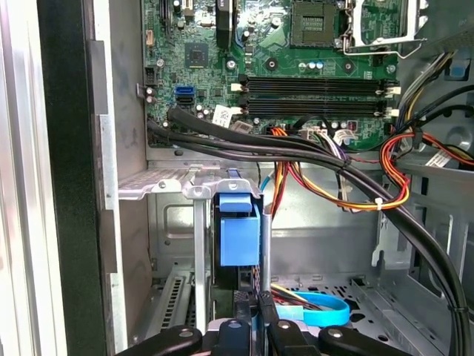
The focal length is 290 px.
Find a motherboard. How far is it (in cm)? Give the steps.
Pixel: (252, 66)
Edges: (143, 54), (395, 79)
Apparent span = sqrt((395 - 143)**2 + (79 - 54)**2) = 253 px
Real span ~ 24.2 cm
Distance = focal length * real span / apparent span = 290 * 24.2 / 253 = 27.7 cm
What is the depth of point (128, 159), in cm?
23.2
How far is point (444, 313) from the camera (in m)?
0.227
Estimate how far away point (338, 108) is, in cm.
28.3
